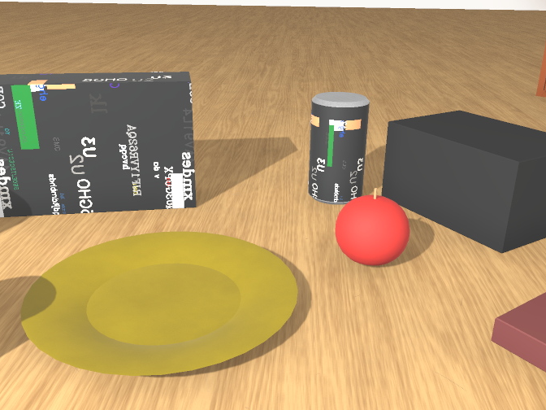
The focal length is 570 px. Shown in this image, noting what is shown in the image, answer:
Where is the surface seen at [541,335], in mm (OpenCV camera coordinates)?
(188, 91, 397)

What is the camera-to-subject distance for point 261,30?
2634mm

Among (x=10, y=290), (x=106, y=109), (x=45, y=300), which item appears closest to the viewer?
(x=45, y=300)

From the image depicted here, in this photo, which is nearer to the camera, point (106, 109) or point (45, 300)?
point (45, 300)

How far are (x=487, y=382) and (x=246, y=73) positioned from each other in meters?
1.251

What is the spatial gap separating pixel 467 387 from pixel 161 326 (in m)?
0.222

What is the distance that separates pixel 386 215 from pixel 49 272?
29.5 cm

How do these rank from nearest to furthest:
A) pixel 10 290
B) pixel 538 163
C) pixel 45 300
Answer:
pixel 45 300 < pixel 10 290 < pixel 538 163

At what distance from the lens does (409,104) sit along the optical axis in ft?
3.900

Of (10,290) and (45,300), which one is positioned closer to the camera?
(45,300)

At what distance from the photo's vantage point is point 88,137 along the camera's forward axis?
605 millimetres

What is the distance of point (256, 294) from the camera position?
0.466m

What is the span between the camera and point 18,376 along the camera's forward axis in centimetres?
38.1

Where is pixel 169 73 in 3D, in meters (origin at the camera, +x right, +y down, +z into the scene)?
(-0.118, -0.149, 0.644)

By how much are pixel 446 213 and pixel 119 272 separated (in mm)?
344

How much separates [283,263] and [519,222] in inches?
9.51

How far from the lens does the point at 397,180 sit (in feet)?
2.181

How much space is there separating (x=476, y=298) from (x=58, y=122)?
1.460 ft

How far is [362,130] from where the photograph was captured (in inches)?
25.33

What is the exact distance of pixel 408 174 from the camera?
2.126 ft

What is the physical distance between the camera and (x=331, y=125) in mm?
633

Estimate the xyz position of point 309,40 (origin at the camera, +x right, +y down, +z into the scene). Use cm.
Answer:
(14.6, -66.3, 228.2)
